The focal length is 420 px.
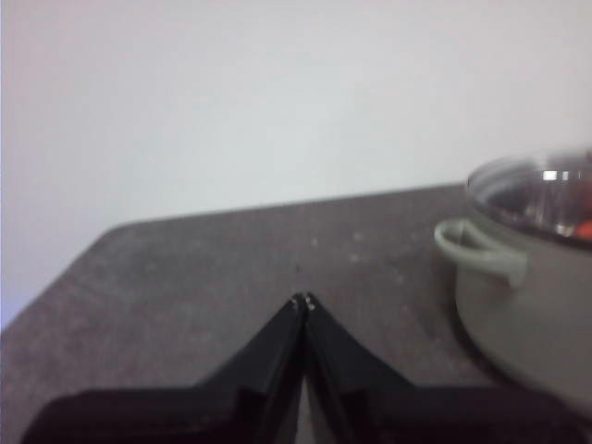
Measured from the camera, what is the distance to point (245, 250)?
0.631m

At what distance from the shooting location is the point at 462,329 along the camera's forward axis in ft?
1.319

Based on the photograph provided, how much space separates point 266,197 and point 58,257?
410 mm

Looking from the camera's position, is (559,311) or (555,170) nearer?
(559,311)

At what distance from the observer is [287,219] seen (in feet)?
2.396

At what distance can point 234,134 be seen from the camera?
764mm

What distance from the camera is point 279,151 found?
2.569ft

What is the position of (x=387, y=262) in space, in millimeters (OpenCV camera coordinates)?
(110, 52, 548)

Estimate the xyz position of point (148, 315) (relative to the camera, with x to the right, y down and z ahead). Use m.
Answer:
(-0.179, 0.108, 0.489)

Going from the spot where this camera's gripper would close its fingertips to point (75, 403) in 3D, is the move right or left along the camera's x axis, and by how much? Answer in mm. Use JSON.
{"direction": "left", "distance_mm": 30}

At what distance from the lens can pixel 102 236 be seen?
766mm

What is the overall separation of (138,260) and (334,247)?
0.978ft

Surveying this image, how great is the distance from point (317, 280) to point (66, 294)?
337 mm

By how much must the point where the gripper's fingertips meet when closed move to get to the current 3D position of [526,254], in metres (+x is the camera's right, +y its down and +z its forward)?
(0.143, -0.006, 0.137)

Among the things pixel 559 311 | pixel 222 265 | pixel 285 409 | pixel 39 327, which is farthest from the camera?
pixel 222 265

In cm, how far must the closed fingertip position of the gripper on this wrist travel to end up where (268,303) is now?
36.0

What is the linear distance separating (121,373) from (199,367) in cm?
7.5

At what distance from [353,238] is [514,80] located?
17.32 inches

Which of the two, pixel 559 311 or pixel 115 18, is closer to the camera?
pixel 559 311

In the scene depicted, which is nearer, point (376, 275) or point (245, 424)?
point (245, 424)

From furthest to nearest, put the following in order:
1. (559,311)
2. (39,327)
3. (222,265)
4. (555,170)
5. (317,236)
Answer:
1. (317,236)
2. (222,265)
3. (39,327)
4. (555,170)
5. (559,311)

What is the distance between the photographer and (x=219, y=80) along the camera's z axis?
728mm

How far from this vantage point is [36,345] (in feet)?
1.506

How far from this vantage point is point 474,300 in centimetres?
33.2

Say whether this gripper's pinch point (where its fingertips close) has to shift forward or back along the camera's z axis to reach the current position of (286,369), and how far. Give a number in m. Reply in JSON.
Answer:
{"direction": "back", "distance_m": 0.037}

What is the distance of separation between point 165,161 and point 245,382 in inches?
29.25

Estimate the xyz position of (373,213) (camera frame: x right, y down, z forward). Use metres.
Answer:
(0.120, -0.016, 0.714)
